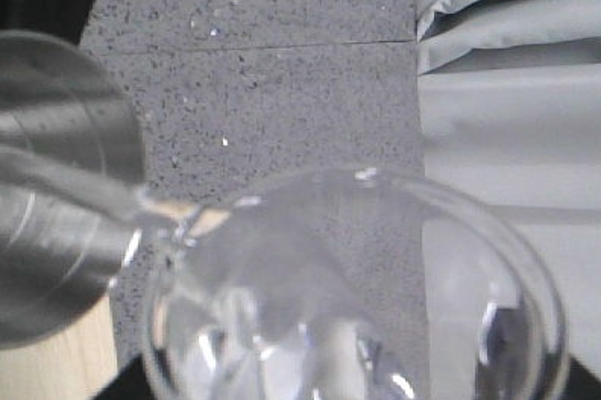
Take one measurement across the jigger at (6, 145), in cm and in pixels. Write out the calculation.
True span ≈ 4.4 cm
Edges: (6, 32), (6, 349)
Span in pixels = 349 − 32 = 317 px
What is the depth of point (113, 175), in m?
0.129
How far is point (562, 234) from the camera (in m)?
0.584
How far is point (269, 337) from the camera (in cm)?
11.4
